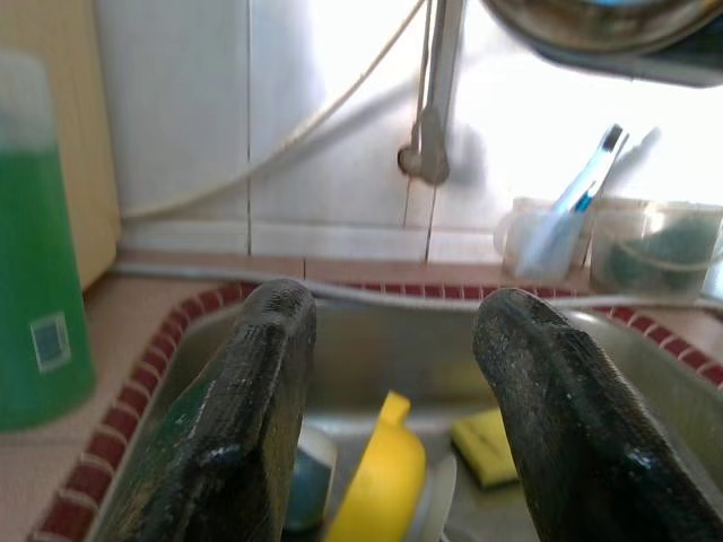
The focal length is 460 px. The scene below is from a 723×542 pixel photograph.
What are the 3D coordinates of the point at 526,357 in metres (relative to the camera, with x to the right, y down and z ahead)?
(0.028, 0.015, 0.079)

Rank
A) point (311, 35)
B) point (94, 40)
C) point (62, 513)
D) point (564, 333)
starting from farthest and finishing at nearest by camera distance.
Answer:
1. point (311, 35)
2. point (94, 40)
3. point (62, 513)
4. point (564, 333)

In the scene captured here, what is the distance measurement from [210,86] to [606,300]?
0.422 meters

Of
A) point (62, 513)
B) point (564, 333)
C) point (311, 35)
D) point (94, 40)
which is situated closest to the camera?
point (564, 333)

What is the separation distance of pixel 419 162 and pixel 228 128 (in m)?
0.183

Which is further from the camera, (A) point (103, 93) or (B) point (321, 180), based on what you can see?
(B) point (321, 180)

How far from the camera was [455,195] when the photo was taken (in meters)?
0.487

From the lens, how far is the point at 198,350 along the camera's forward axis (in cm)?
35.0

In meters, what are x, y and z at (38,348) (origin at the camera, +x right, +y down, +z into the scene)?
(-0.154, 0.038, 0.214)

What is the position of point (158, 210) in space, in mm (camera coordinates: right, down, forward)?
(-198, -56, 438)

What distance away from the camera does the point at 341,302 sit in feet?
1.355

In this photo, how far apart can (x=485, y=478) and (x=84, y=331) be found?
1.133 ft

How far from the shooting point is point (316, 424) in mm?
437

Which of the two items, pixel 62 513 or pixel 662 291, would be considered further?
pixel 662 291

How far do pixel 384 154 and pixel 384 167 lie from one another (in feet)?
0.045

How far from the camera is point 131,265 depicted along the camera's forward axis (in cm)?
39.9

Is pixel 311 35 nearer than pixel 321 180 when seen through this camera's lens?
Yes

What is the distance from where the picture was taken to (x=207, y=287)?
1.299ft

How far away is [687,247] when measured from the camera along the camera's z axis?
16.26 inches

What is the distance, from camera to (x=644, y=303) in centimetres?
43.3

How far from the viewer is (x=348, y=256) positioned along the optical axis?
493 mm

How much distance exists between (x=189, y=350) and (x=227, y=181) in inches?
6.90

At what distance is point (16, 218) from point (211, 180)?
0.844 ft
